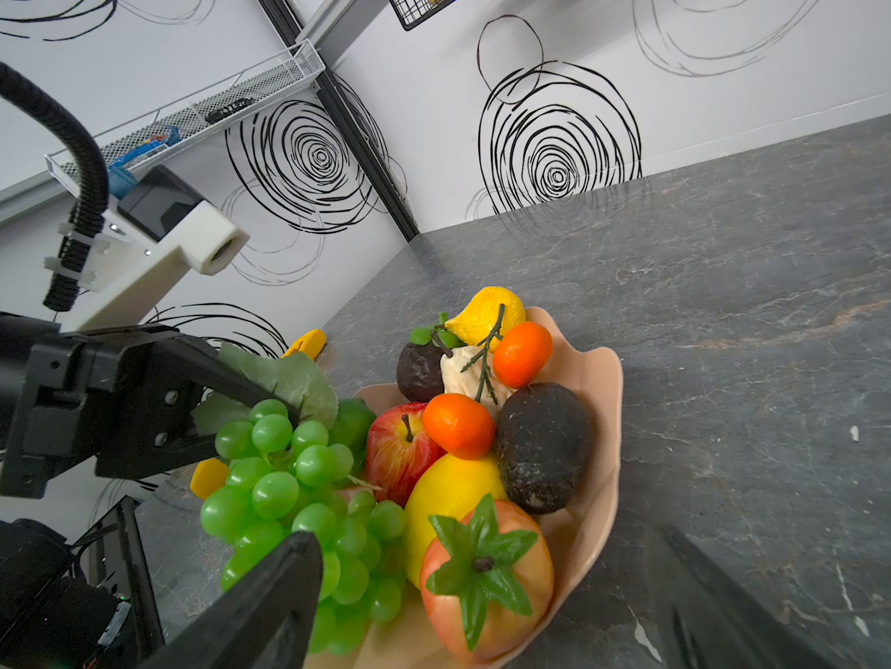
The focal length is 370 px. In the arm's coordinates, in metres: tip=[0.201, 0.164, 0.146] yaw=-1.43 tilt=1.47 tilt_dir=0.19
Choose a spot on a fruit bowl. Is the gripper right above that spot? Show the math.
Fruit bowl: pixel (402, 644)
Spot straight below the gripper: below the image
Offset right in the image ≈ -0.097 m
Offset up in the image ≈ 0.028 m
Image right, in the arm's axes = (cos(yaw), sin(yaw)) = (cos(-1.43), sin(-1.43)) = (0.140, -0.990)
Image up, in the arm's axes = (-sin(yaw), cos(yaw)) = (0.990, 0.140)
Move = offset right × image right + offset up × image up = -0.097 × (0.140, -0.990) + 0.028 × (0.990, 0.140) = (0.014, 0.100) m
Target = tip + move = (0.201, 0.164) + (0.014, 0.100) = (0.215, 0.264) m
Distance to move = √(0.014² + 0.100²) = 0.101 m
Lined up (within 0.02 m)? 0.101 ≥ 0.02, so no
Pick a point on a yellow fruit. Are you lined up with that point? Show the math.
Yellow fruit: pixel (450, 489)
Spot straight below the gripper: below the image
Offset right in the image ≈ -0.060 m
Offset up in the image ≈ 0.085 m
Image right, in the arm's axes = (cos(yaw), sin(yaw)) = (cos(-1.43), sin(-1.43)) = (0.140, -0.990)
Image up, in the arm's axes = (-sin(yaw), cos(yaw)) = (0.990, 0.140)
Move = offset right × image right + offset up × image up = -0.060 × (0.140, -0.990) + 0.085 × (0.990, 0.140) = (0.076, 0.071) m
Target = tip + move = (0.201, 0.164) + (0.076, 0.071) = (0.277, 0.235) m
Distance to move = √(0.076² + 0.071²) = 0.104 m
Lined up (within 0.02 m)? 0.104 ≥ 0.02, so no
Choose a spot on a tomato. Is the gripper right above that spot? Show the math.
Tomato: pixel (524, 352)
Spot straight below the gripper: below the image
Offset right in the image ≈ 0.007 m
Offset up in the image ≈ 0.130 m
Image right, in the arm's axes = (cos(yaw), sin(yaw)) = (cos(-1.43), sin(-1.43)) = (0.140, -0.990)
Image up, in the arm's axes = (-sin(yaw), cos(yaw)) = (0.990, 0.140)
Move = offset right × image right + offset up × image up = 0.007 × (0.140, -0.990) + 0.130 × (0.990, 0.140) = (0.130, 0.011) m
Target = tip + move = (0.201, 0.164) + (0.130, 0.011) = (0.331, 0.175) m
Distance to move = √(0.130² + 0.011²) = 0.130 m
Lined up (within 0.02 m)? 0.130 ≥ 0.02, so no
